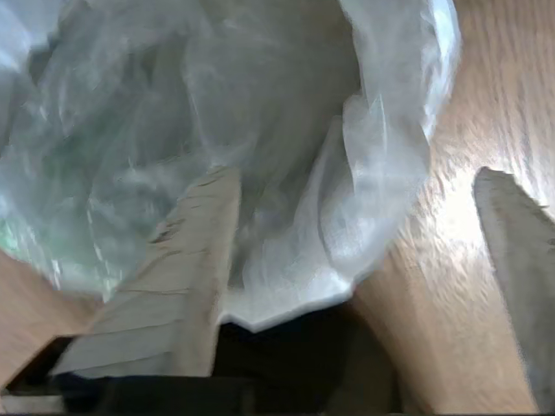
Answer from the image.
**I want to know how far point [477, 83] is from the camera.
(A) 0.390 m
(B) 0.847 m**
A

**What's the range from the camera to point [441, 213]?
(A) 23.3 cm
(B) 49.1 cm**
B

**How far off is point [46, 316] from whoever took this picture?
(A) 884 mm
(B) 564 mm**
A

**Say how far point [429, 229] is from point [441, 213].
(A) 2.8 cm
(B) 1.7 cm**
A

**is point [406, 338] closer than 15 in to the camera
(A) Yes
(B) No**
B

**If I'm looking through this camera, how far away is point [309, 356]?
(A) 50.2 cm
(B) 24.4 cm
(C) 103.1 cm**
A

